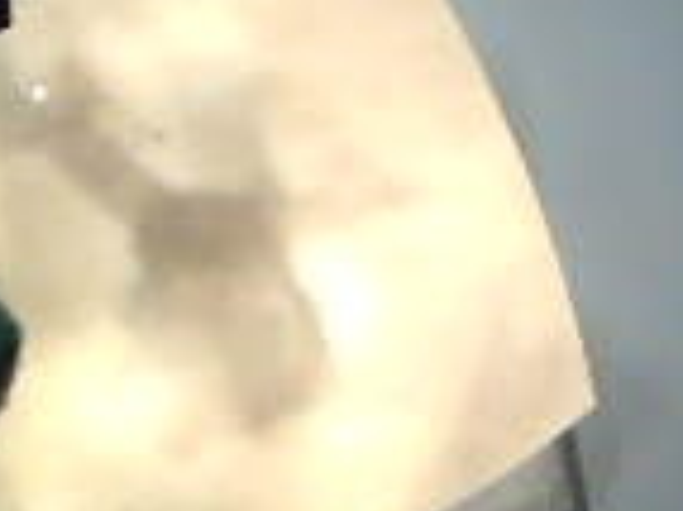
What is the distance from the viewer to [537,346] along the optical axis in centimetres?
27.6

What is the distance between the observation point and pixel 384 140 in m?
0.253

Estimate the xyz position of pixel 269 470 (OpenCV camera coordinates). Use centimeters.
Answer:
(-5.2, 15.4, 23.4)

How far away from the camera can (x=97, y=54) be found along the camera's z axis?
21.4 centimetres

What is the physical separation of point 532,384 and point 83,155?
0.394 m

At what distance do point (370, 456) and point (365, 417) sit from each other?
32 mm

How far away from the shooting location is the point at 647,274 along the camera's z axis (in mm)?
434

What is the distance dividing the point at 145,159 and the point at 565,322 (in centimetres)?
36.2

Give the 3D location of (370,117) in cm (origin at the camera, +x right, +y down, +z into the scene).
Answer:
(2.1, -10.2, 25.2)

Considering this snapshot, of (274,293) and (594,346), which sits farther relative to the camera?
(594,346)

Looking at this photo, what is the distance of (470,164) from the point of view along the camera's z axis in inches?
10.51

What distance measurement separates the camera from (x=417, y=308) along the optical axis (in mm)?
256

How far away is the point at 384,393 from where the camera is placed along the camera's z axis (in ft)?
0.820

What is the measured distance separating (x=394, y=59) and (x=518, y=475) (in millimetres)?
1388

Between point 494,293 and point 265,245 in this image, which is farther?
point 494,293

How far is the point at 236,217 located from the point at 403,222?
0.384 ft

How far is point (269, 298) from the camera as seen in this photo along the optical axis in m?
0.237

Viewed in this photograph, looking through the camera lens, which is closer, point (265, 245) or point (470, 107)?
point (265, 245)

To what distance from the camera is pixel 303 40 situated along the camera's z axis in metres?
0.243

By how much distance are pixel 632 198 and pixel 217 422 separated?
0.592 meters

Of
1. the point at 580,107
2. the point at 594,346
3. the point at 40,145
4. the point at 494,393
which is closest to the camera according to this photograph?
the point at 40,145

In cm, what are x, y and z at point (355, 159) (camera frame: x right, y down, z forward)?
(1.0, -6.8, 24.9)

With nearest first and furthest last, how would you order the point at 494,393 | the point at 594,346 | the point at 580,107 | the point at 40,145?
1. the point at 40,145
2. the point at 494,393
3. the point at 580,107
4. the point at 594,346
